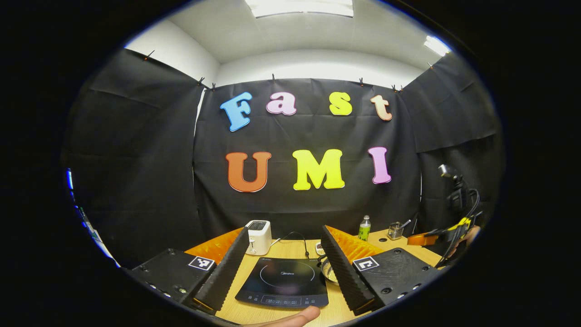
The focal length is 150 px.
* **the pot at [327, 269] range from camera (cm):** 43.4
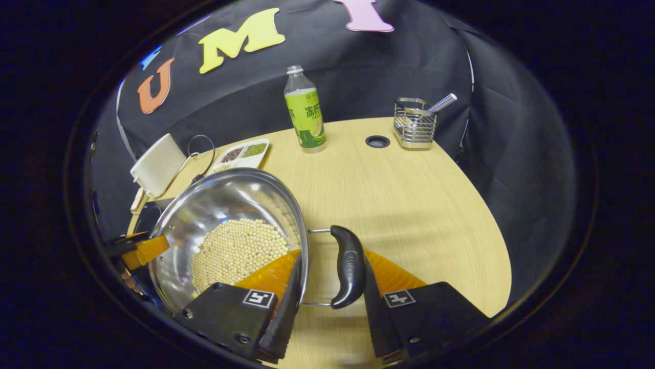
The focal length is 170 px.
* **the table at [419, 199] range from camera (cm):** 21.6
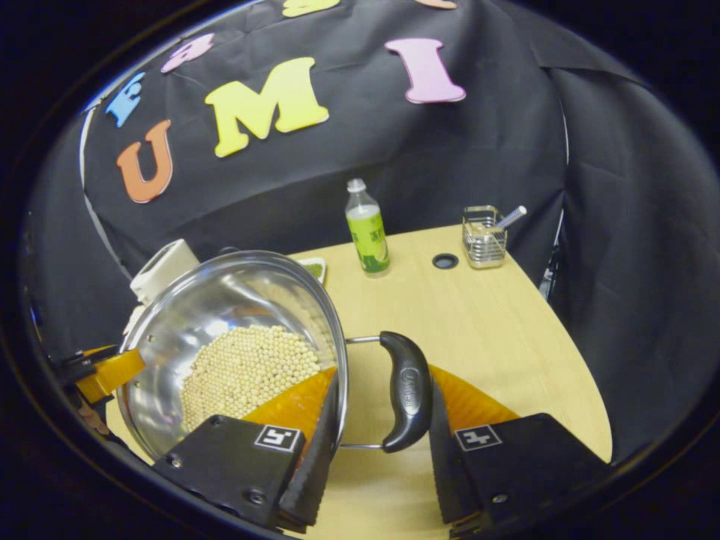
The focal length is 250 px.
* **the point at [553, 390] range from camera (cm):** 19.5
